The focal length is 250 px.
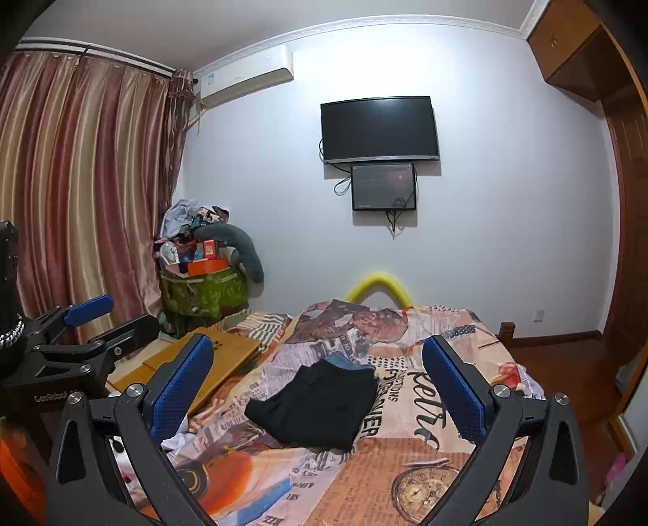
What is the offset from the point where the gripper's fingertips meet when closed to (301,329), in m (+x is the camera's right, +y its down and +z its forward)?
(-0.058, 0.182, 0.762)

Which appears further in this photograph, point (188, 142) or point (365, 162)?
point (188, 142)

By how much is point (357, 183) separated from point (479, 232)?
845mm

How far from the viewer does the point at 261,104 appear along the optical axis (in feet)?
5.27

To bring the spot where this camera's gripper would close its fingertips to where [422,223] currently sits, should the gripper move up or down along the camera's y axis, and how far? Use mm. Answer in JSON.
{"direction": "up", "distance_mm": 322}

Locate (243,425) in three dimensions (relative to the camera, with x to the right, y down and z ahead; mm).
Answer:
(-166, 353, 467)

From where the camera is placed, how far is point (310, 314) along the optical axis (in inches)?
37.63

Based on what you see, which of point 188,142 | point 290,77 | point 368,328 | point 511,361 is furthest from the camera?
point 188,142

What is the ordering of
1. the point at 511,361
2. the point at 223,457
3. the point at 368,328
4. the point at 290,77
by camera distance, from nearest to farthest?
the point at 223,457, the point at 511,361, the point at 368,328, the point at 290,77

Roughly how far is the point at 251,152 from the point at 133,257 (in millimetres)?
1189

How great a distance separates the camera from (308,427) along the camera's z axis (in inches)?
17.43

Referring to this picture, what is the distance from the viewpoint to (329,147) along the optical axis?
1.46 meters

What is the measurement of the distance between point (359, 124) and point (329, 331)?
1.26 m

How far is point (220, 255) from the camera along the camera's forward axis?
1.66m

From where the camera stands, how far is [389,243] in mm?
1548

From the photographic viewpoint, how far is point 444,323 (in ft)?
2.42

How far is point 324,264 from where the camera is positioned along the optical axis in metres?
1.72

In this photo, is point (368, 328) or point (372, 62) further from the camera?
point (372, 62)

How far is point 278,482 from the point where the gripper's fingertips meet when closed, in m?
0.40

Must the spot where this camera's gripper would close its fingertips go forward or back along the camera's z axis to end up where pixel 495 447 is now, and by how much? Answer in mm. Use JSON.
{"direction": "back", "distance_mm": 86}

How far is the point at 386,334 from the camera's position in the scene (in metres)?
0.80

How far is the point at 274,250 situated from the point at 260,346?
93.7 centimetres

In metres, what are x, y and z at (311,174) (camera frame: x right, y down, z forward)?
(-0.035, -0.636, 1.611)

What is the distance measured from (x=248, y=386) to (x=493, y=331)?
1.66 metres

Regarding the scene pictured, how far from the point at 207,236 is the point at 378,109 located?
4.727ft

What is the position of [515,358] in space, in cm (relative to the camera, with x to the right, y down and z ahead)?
(139.8, 63.0, 126.7)

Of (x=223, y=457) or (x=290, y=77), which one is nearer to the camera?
(x=223, y=457)
